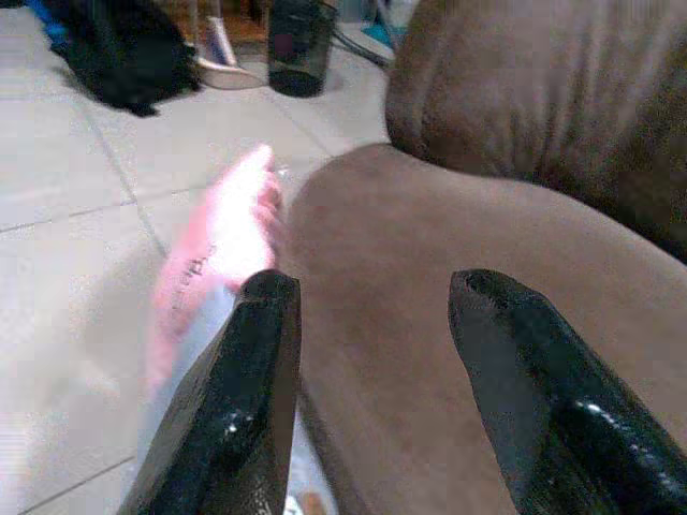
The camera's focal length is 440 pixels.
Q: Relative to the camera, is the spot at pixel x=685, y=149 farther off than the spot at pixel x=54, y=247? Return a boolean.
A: False
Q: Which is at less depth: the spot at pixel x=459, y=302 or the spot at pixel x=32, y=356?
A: The spot at pixel x=459, y=302
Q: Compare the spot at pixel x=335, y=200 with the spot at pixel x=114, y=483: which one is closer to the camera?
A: The spot at pixel x=335, y=200
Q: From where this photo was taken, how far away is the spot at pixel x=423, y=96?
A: 54.4 centimeters
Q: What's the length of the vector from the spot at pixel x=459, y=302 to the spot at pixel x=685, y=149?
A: 58.8 centimeters
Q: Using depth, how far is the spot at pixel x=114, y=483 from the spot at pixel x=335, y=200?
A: 49.1 centimeters
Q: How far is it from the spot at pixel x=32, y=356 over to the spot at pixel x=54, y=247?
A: 24.7 centimeters
